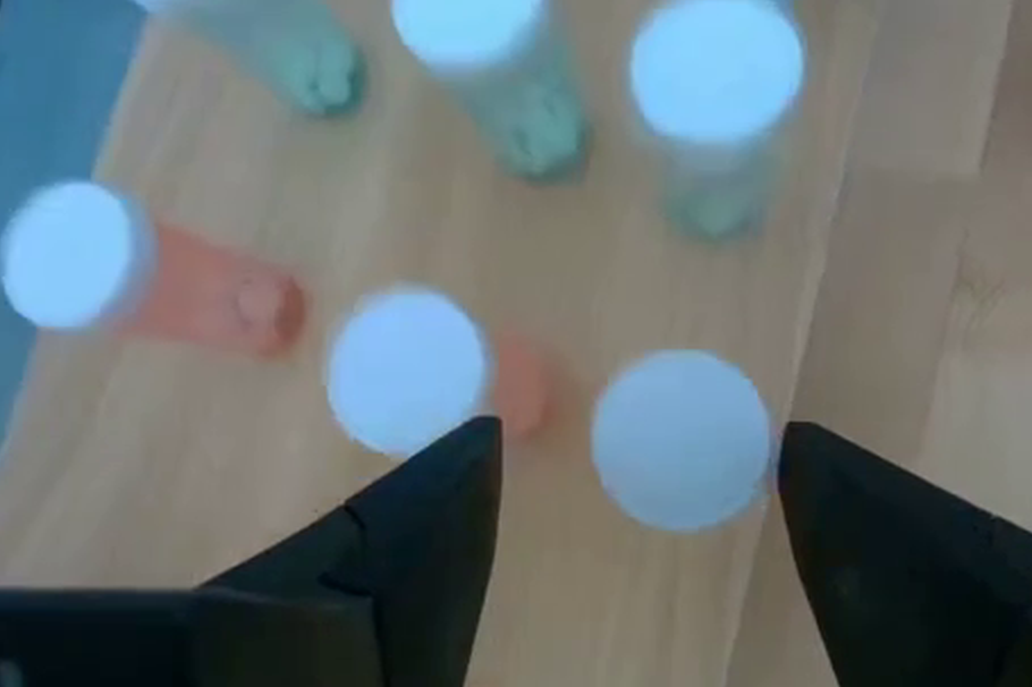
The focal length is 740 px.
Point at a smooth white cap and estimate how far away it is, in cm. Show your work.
Pixel: (75, 250)
Edge pixels: (75, 182), (75, 327)
Apparent size = 327 - 182 = 145 px
Real size ~ 2.6 cm
Distance from the camera = focal length * real size / apparent size = 740 * 2.6 / 145 = 13.3 cm
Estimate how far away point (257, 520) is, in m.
0.180
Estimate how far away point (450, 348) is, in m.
0.113
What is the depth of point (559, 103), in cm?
16.2
